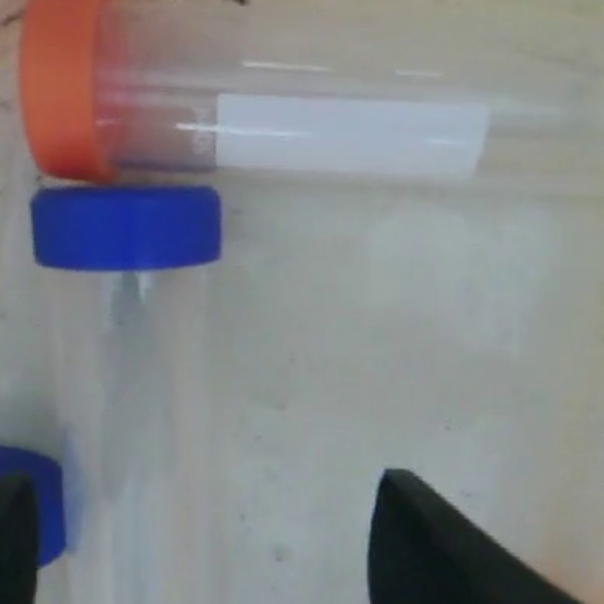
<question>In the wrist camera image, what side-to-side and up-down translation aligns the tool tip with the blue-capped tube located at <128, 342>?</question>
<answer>left: 16 mm, then up: 11 mm</answer>
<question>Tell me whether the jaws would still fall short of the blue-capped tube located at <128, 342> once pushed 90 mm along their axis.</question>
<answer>nope</answer>
